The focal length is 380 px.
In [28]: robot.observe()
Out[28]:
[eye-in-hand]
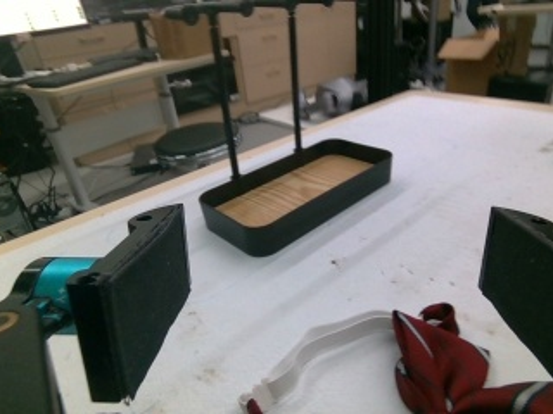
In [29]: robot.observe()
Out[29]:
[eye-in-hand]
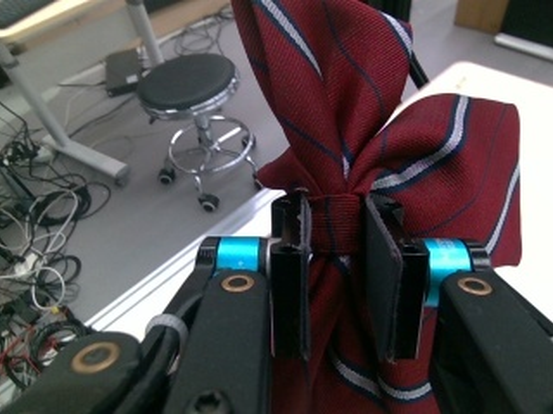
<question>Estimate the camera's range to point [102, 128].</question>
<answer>1802 mm</answer>
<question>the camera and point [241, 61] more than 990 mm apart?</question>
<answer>yep</answer>
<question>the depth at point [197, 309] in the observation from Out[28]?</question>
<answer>270 mm</answer>
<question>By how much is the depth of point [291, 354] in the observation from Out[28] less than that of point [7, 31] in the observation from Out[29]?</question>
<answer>780 mm</answer>
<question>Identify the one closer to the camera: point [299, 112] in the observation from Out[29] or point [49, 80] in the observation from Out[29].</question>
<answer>point [299, 112] in the observation from Out[29]</answer>
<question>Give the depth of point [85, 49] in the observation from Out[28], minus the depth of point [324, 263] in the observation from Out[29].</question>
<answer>2061 mm</answer>
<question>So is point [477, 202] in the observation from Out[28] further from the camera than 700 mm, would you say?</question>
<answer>nope</answer>
